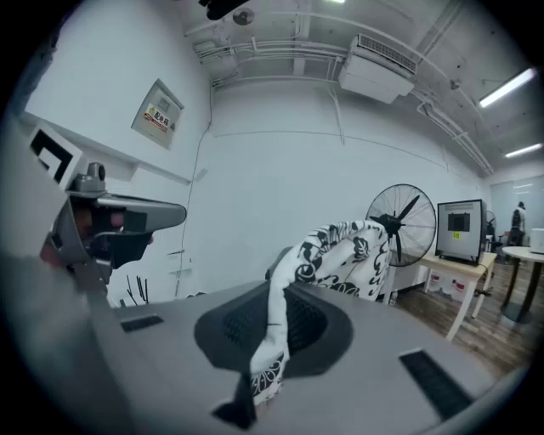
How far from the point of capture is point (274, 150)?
1.43 meters

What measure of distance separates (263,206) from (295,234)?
1.538ft

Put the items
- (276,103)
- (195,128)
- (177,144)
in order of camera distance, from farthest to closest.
(276,103)
(195,128)
(177,144)

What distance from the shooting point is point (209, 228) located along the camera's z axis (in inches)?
55.83

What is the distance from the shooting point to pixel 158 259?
2.979ft

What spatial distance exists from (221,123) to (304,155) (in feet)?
4.06

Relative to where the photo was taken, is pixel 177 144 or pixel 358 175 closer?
pixel 177 144

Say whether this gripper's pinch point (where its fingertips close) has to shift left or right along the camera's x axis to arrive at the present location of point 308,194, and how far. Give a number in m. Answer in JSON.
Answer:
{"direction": "right", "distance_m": 0.386}

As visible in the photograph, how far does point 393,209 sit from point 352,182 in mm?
556

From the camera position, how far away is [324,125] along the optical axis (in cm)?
141.0

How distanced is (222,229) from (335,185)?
1400 millimetres

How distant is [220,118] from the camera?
1484mm

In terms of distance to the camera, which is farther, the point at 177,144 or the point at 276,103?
the point at 276,103

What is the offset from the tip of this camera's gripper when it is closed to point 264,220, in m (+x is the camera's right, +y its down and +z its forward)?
(-0.104, -0.011, 1.290)

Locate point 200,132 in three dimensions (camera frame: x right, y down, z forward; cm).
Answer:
(-97.5, -110.6, 135.7)

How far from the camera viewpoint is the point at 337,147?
1.40 meters

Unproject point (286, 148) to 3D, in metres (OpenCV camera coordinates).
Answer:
(0.143, -0.820, 1.425)

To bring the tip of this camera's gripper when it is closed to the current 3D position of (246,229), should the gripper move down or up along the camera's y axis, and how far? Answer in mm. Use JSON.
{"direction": "down", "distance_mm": 94}

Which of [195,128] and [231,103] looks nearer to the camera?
[195,128]

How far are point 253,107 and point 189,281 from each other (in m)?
2.45

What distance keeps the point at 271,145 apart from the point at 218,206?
967mm

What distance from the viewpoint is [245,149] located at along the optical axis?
4.753 feet

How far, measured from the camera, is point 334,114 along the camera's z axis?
140.6cm

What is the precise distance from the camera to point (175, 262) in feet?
3.55

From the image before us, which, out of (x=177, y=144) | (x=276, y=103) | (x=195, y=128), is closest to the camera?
(x=177, y=144)

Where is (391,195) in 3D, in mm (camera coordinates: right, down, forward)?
(1183, -212, 1030)

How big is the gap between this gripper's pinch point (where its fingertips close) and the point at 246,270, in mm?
1428
